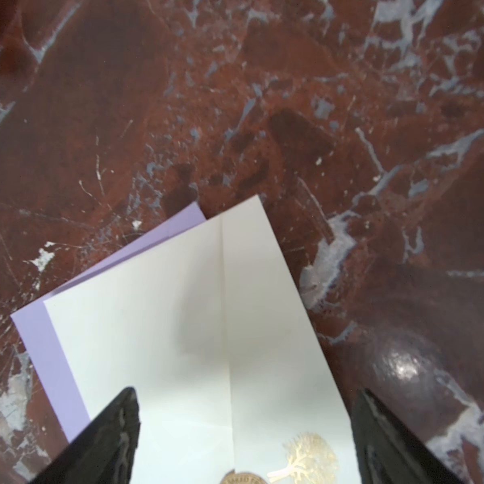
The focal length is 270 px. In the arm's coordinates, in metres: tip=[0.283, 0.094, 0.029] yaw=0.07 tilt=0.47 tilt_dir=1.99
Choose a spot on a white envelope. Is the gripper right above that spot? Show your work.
White envelope: at (200, 335)
Spot straight below the gripper: (254, 369)
Error right in the picture ~ -0.024 m
Error up in the picture ~ 0.013 m
Picture right, in the arm's axes = (cos(yaw), sin(yaw)) = (cos(0.07), sin(0.07)) = (0.998, 0.070)
Picture up, in the arm's axes = (-sin(yaw), cos(yaw)) = (-0.070, 0.998)
Move = error right * picture right + error up * picture up = -0.024 * (0.998, 0.070) + 0.013 * (-0.070, 0.998) = (-0.025, 0.011) m
Goal = tip + move = (0.283, 0.094) + (-0.025, 0.011) = (0.258, 0.105) m
Length of the move = sqrt((-0.025)**2 + 0.011**2) = 0.027 m
Lined up (within 0.02 m)? 0.027 >= 0.02, so no
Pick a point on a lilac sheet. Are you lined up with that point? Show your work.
Lilac sheet: at (49, 335)
Spot straight below the gripper: (254, 369)
Error right in the picture ~ -0.101 m
Error up in the picture ~ 0.007 m
Picture right, in the arm's axes = (cos(yaw), sin(yaw)) = (cos(0.07), sin(0.07)) = (0.998, 0.070)
Picture up, in the arm's axes = (-sin(yaw), cos(yaw)) = (-0.070, 0.998)
Move = error right * picture right + error up * picture up = -0.101 * (0.998, 0.070) + 0.007 * (-0.070, 0.998) = (-0.101, 0.000) m
Goal = tip + move = (0.283, 0.094) + (-0.101, 0.000) = (0.182, 0.094) m
Length of the move = sqrt((-0.101)**2 + 0.000**2) = 0.101 m
Lined up (within 0.02 m)? 0.101 >= 0.02, so no
